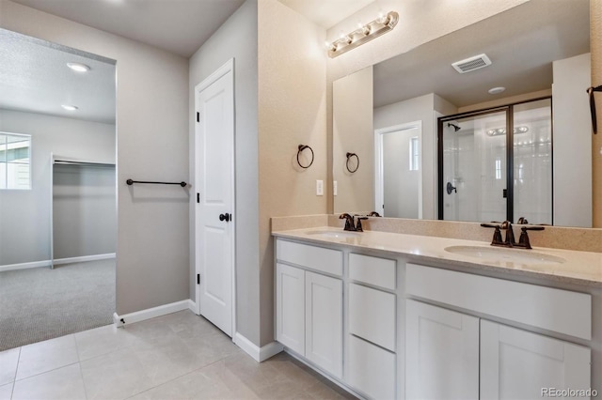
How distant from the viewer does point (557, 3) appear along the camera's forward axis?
53.2 inches

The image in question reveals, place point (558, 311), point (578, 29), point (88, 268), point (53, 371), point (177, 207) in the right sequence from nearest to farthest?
point (558, 311) < point (578, 29) < point (53, 371) < point (177, 207) < point (88, 268)

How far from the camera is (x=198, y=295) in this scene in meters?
2.70

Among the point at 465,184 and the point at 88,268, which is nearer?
the point at 465,184

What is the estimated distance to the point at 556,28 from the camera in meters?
1.37

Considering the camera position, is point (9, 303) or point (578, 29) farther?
point (9, 303)

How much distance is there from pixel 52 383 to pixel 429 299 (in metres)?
2.20

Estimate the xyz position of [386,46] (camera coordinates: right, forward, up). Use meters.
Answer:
(0.59, 1.97, 1.06)

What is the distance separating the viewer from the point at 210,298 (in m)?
2.53

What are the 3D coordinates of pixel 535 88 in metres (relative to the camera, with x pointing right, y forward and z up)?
(1.17, 1.42, 0.56)

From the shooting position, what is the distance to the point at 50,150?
4621mm

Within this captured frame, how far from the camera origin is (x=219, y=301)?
239 cm

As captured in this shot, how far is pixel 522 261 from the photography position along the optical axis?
1.29m

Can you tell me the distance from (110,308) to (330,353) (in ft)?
8.03

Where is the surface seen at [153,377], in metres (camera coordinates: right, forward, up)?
(-0.91, 1.75, -1.10)

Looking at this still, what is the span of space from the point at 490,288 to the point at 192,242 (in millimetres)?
2520

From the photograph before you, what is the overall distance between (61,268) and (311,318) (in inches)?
186

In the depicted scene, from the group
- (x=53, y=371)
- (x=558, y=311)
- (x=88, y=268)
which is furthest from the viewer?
(x=88, y=268)

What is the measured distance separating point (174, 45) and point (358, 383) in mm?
3022

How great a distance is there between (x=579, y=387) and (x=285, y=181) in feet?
5.59

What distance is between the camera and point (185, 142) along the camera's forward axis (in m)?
2.88

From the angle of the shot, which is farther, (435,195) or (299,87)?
(299,87)

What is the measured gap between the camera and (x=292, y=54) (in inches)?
83.4
